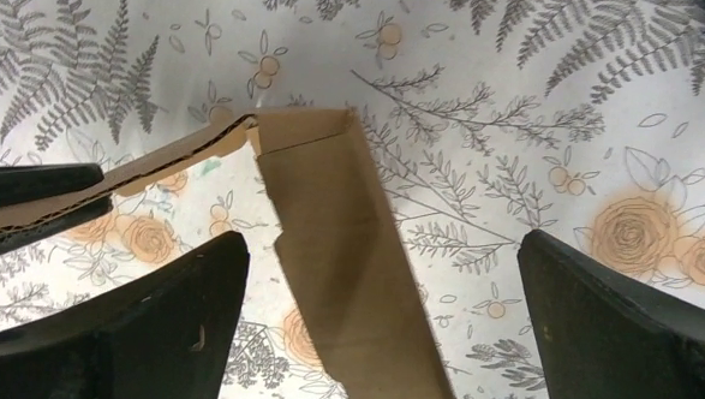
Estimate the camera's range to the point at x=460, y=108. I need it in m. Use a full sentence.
From the viewpoint of this photo, the point at x=460, y=108 is 0.245 m away.
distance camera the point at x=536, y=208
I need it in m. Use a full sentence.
The distance from the camera to the point at x=536, y=208 is 0.252 m.
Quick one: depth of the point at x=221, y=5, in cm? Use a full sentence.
The camera is separated from the point at x=221, y=5 by 25.0 cm.
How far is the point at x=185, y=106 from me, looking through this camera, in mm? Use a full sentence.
The range from the camera to the point at x=185, y=106 is 268 mm.
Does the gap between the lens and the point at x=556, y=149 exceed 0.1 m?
yes
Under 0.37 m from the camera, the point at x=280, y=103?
yes
